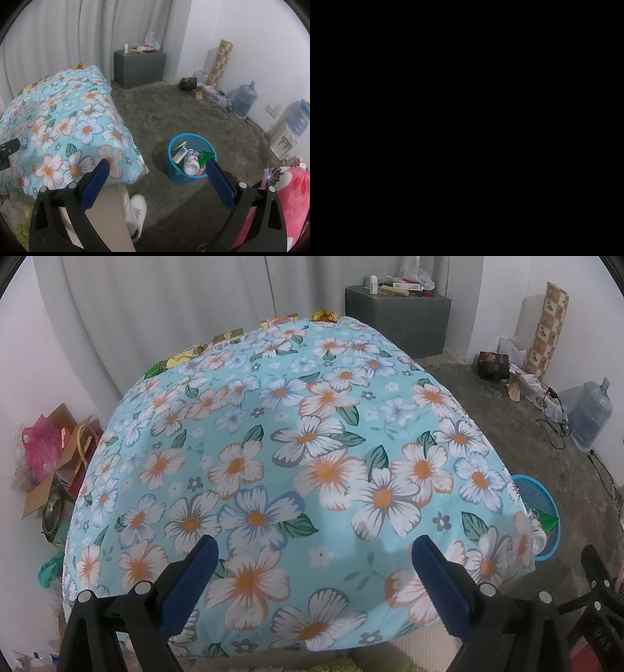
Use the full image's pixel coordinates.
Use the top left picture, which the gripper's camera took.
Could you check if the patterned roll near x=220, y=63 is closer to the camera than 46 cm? Nope
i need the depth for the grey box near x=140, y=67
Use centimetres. 112
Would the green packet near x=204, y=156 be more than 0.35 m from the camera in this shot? Yep
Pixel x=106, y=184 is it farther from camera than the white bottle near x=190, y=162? Nope
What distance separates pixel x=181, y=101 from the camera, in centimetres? 119
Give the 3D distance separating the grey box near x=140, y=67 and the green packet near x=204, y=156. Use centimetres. 104
